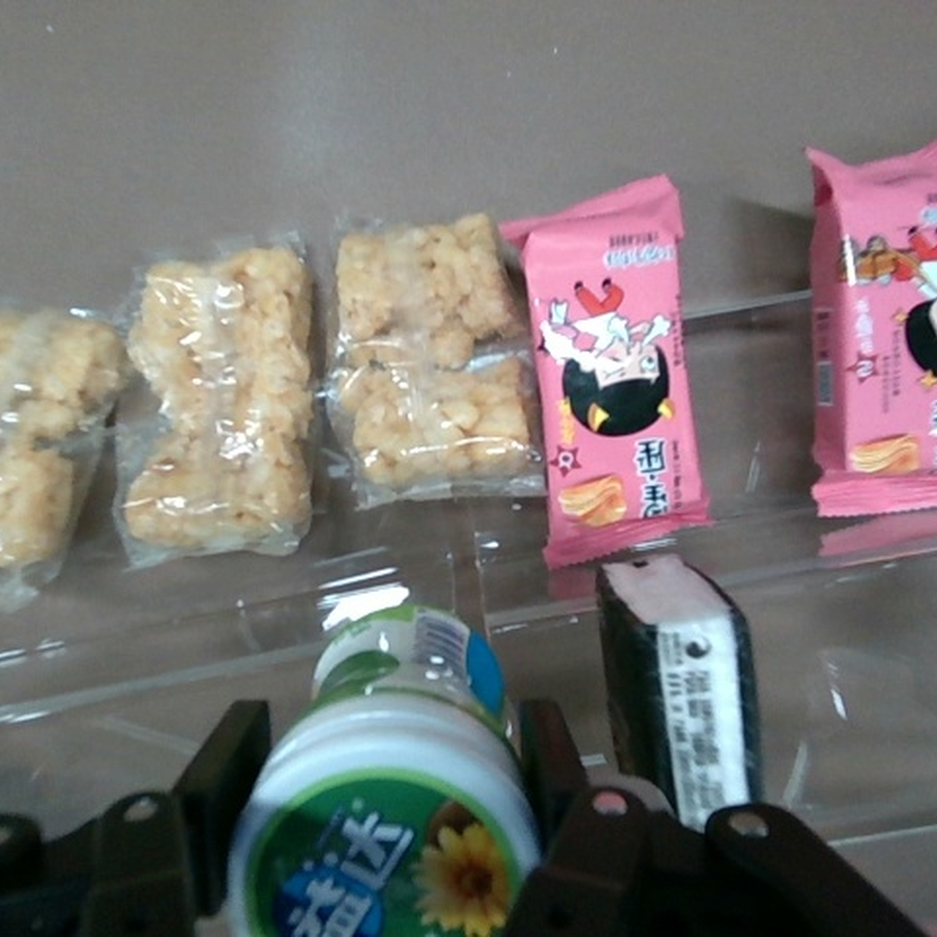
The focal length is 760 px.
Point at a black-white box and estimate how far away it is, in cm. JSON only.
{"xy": [684, 684], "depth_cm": 16.7}
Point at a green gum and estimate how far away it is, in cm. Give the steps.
Position in the image: (391, 820)
Endpoints: (262, 772), (520, 772)
Apparent size = 520 − 262 = 258 px
True size ≈ 4.3 cm
Depth = focal length × true size / apparent size = 760 × 4.3 / 258 = 12.7 cm
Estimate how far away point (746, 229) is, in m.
0.297
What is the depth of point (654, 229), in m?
0.235
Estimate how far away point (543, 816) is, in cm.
11.5
